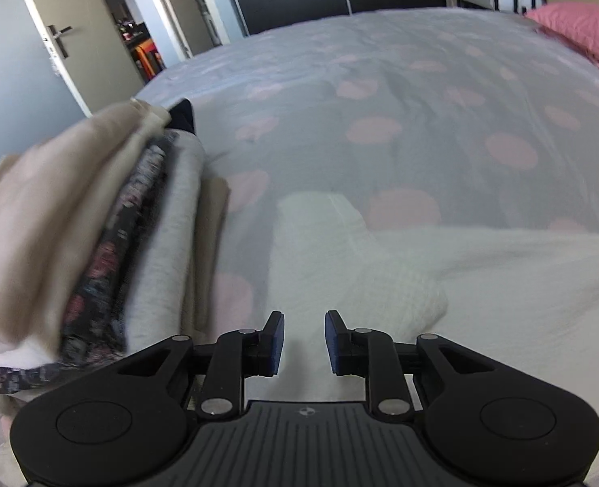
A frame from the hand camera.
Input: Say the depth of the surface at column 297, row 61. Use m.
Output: 0.605m.
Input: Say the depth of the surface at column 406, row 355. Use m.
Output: 0.090m.
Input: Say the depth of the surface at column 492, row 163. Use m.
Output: 0.273m.
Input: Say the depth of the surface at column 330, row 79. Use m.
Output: 0.491m.
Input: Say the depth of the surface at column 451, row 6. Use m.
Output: 1.326m.
